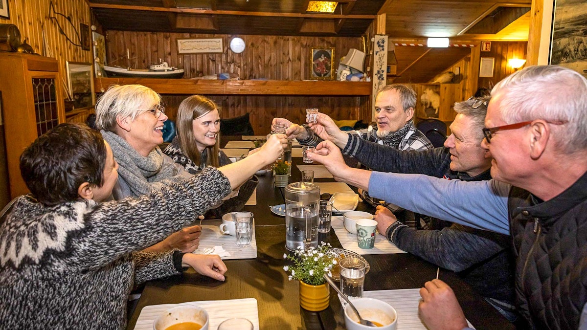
Give the depth of the gray knit scarf near <141, 166> relative to the camera. Use cm.
=> 196cm from the camera.
How much distance separates the camera from the light blue sleeve near <446, 198> (cm)?
=> The camera is 150cm from the light blue sleeve near <446, 198>.
